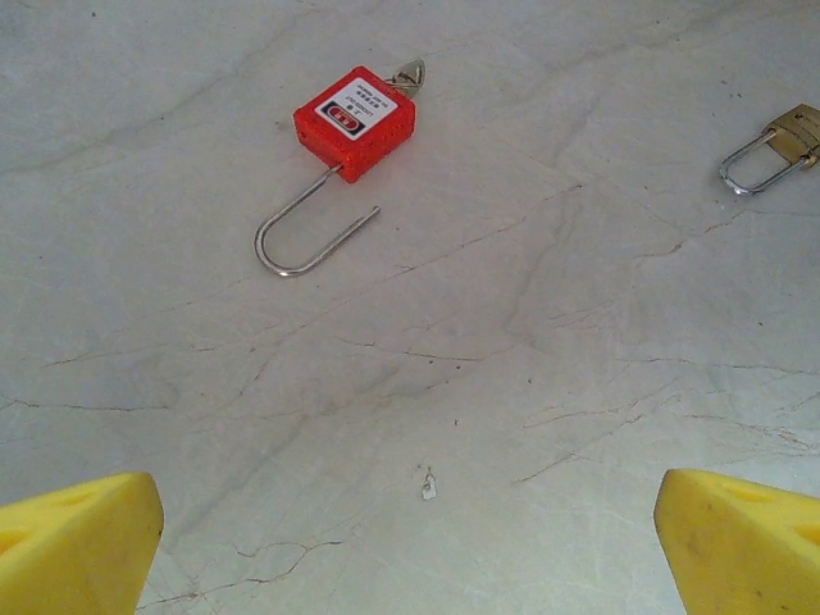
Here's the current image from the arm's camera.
For the lock seen at [792, 135], what's the left/right correction for the gripper?
Right 20 cm.
How far must I push the gripper forward so the fingertips line up with the lock seen at [792, 135]?
20 cm.
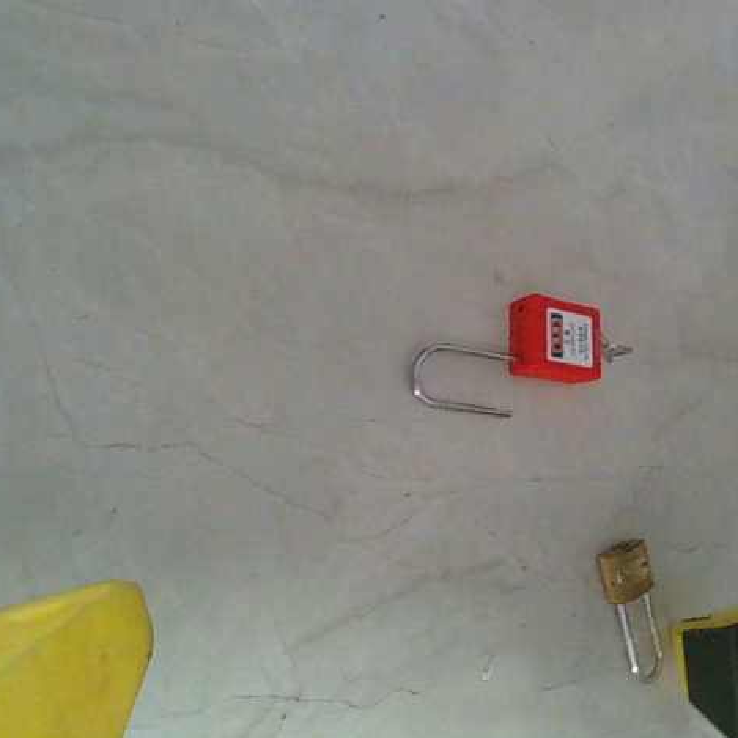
For the small brass padlock seen at [625, 567], what's the left/right correction for the gripper?
Right 9 cm.
How far must I push the gripper forward so the fingertips line up with the small brass padlock seen at [625, 567]?
18 cm.
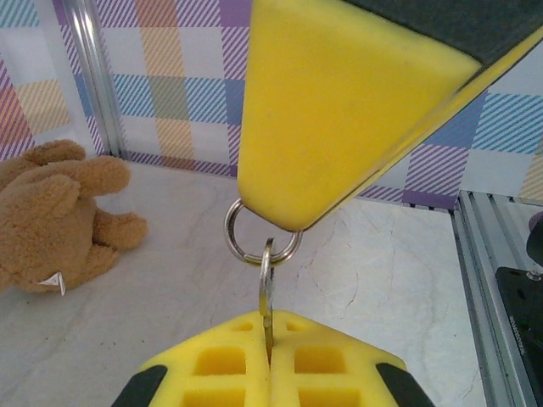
For the brown teddy bear seen at [59, 241], what's the left/right correction for the gripper?
Left 21 cm.
How far must I push the gripper forward so the fingertips line up with the brown teddy bear seen at [59, 241]?
22 cm.
